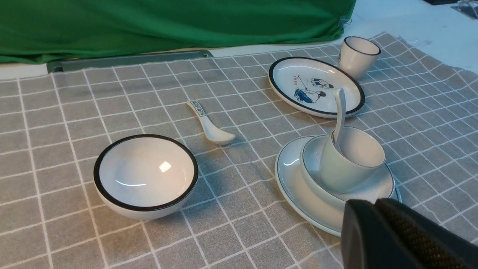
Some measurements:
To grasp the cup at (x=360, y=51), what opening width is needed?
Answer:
I'd estimate 73 millimeters.
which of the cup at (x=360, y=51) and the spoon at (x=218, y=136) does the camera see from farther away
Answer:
My answer is the cup.
